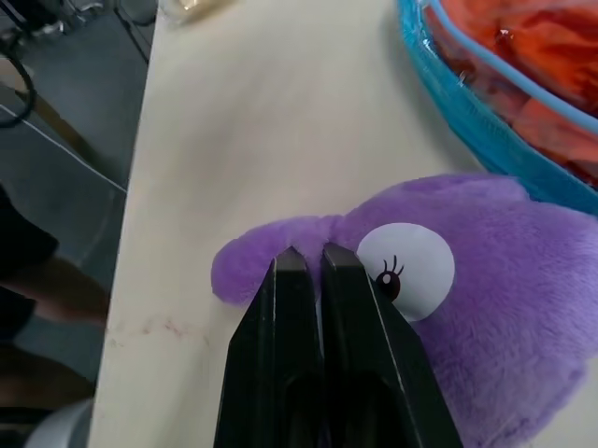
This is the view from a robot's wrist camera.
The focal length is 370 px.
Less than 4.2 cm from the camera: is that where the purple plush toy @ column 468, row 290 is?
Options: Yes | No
No
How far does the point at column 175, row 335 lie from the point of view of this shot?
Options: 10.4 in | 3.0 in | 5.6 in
5.6 in
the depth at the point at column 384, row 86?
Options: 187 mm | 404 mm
187 mm
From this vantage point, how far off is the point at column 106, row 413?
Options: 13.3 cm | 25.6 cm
13.3 cm
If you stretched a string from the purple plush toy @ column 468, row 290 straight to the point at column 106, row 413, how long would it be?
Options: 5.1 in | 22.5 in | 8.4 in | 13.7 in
5.1 in
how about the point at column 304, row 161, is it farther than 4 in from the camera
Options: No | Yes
Yes
